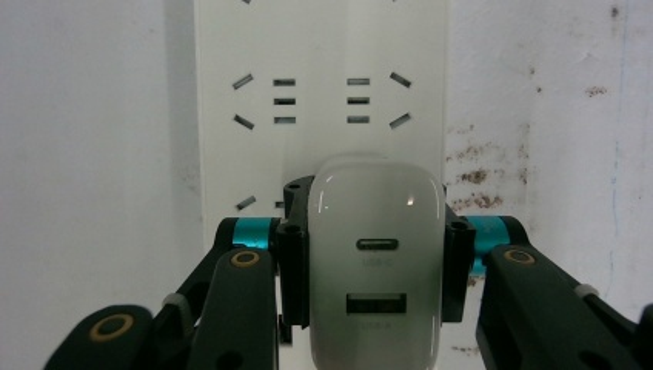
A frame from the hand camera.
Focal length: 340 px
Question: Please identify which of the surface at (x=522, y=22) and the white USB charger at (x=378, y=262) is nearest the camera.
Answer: Between the surface at (x=522, y=22) and the white USB charger at (x=378, y=262), the one that comes first in depth is the white USB charger at (x=378, y=262).

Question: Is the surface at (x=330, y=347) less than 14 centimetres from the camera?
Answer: yes

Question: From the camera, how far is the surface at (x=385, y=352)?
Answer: In camera coordinates, the surface at (x=385, y=352) has a depth of 8.2 centimetres.

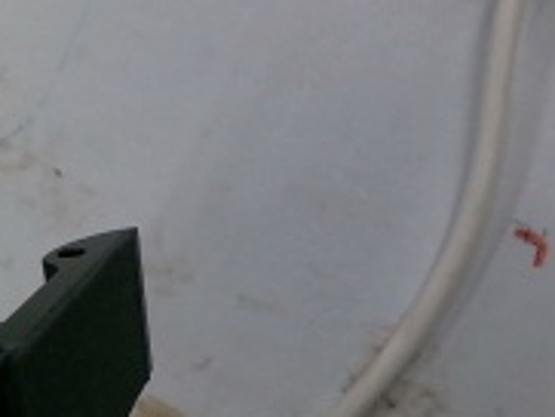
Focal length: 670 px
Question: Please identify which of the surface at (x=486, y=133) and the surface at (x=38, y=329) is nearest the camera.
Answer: Between the surface at (x=486, y=133) and the surface at (x=38, y=329), the one that comes first in depth is the surface at (x=38, y=329).

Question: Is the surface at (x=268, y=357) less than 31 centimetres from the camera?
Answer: yes

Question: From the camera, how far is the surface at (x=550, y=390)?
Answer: In camera coordinates, the surface at (x=550, y=390) has a depth of 16.1 centimetres.

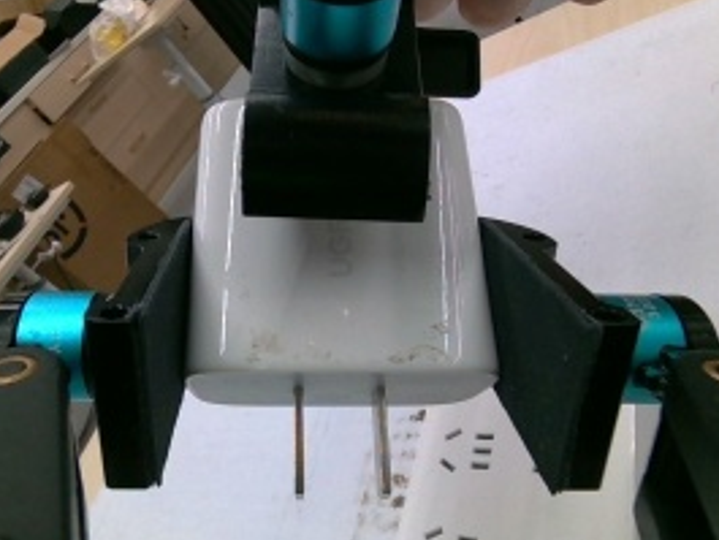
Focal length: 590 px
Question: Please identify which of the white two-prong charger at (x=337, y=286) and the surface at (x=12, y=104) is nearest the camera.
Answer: Between the white two-prong charger at (x=337, y=286) and the surface at (x=12, y=104), the one that comes first in depth is the white two-prong charger at (x=337, y=286).

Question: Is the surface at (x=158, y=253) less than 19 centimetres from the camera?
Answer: yes

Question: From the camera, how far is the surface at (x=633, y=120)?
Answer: In camera coordinates, the surface at (x=633, y=120) has a depth of 37.0 centimetres.

